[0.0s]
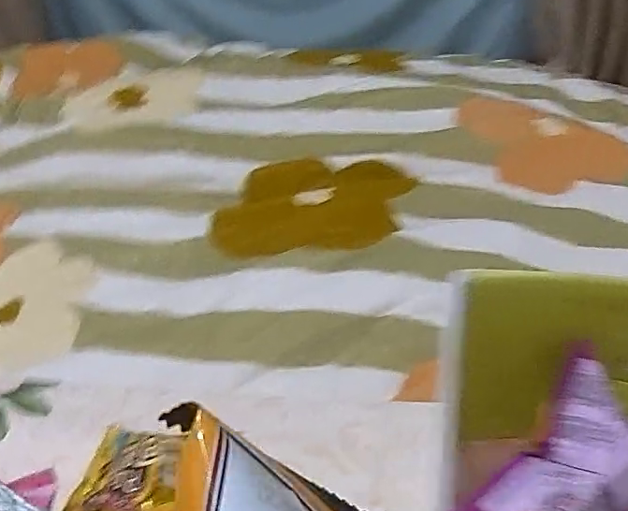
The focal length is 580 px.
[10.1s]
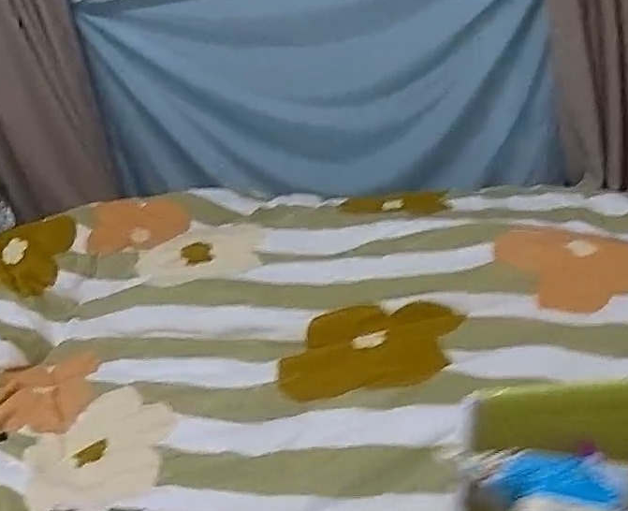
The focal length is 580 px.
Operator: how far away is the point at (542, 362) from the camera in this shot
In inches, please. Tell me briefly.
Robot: The camera is 29.3 in from the point at (542, 362).
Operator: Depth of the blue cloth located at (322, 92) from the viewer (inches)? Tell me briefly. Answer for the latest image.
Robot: 58.2 in from the camera.
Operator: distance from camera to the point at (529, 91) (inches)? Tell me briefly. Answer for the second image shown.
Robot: That's 53.8 in.
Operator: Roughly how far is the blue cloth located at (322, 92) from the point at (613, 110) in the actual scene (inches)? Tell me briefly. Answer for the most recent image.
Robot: Close to 28.3 in.
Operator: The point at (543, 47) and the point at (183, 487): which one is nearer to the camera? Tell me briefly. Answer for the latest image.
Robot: That would be the point at (183, 487).
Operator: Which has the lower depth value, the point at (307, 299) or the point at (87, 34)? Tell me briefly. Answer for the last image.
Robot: The point at (307, 299) is closer to the camera.
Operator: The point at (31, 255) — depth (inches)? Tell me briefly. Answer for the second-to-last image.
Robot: I'd estimate 31.3 in.
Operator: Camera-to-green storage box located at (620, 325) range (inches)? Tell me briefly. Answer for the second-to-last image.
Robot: About 11.4 in.
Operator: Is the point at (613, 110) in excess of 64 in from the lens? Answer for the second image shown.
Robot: no
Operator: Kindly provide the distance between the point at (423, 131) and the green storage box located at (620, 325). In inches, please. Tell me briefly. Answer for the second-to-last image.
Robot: I'd say 24.8 in.
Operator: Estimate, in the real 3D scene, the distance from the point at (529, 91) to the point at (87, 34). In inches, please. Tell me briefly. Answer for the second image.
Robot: Roughly 46.1 in.
